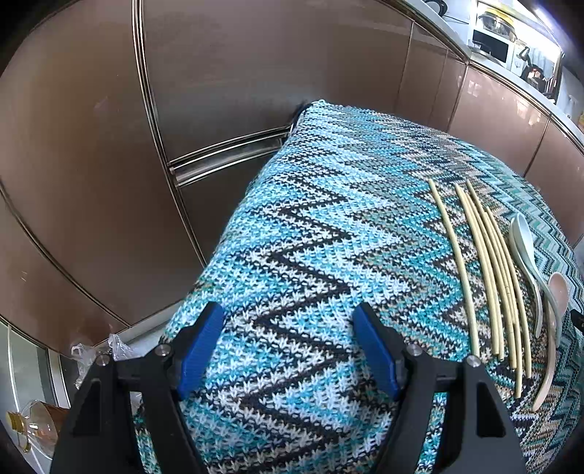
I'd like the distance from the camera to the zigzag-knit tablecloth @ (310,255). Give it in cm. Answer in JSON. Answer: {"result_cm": 14.1}
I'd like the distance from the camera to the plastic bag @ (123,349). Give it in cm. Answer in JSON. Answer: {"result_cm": 38.0}
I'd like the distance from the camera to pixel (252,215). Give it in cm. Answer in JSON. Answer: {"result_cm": 16.1}
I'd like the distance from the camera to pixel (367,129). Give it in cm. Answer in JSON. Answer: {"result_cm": 27.5}
